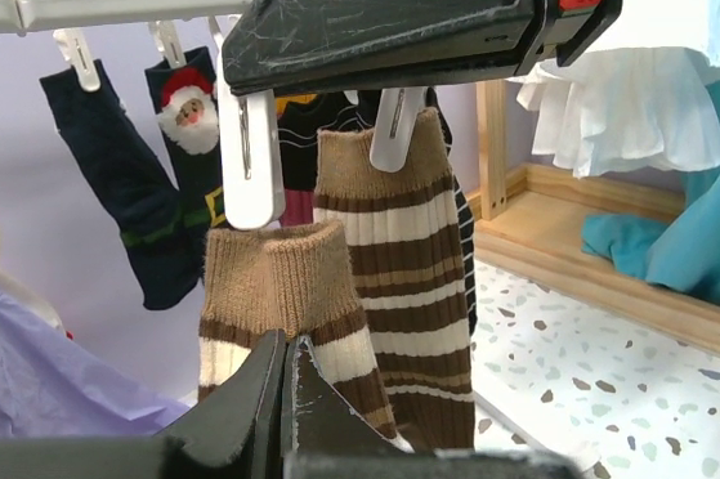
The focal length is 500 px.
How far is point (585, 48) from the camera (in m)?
0.136
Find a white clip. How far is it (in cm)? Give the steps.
Pixel: (401, 104)
Opposite edges: (375, 123), (412, 131)
Apparent span = sqrt((412 - 375)^2 + (131 - 123)^2) = 38 px
True span ≈ 1.6 cm
Distance from the camera = focal length * true span / apparent span = 500 * 1.6 / 38 = 21.1 cm
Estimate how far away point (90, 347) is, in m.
0.571
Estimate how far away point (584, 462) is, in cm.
43.2
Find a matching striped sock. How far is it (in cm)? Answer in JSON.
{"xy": [272, 278], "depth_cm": 14.3}
